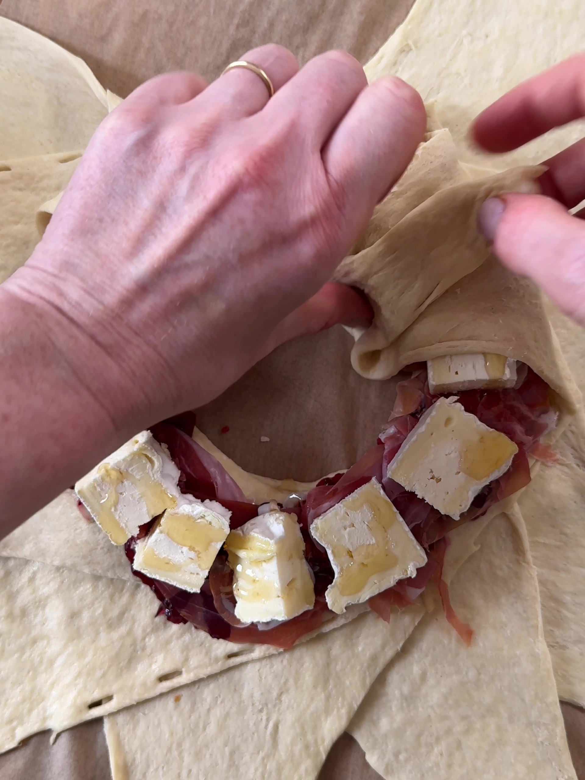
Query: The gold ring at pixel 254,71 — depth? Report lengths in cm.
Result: roughly 23.0cm
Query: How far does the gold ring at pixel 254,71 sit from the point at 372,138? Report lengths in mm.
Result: roughly 50mm
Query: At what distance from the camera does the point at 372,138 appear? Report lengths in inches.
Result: roughly 8.4in
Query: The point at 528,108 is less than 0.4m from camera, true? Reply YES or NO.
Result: YES
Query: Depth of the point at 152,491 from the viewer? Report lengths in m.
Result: roughly 0.324m
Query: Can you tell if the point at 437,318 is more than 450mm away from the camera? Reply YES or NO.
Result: NO
